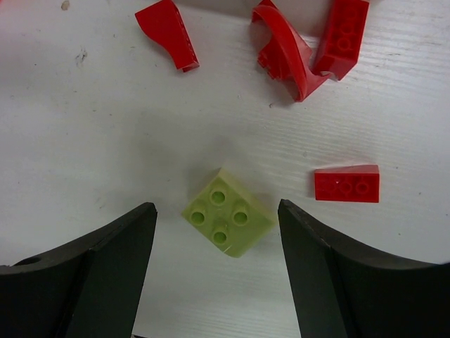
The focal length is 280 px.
Q: Check the distance from my fingertips to the yellow-green lego.
A: About 0.9 centimetres
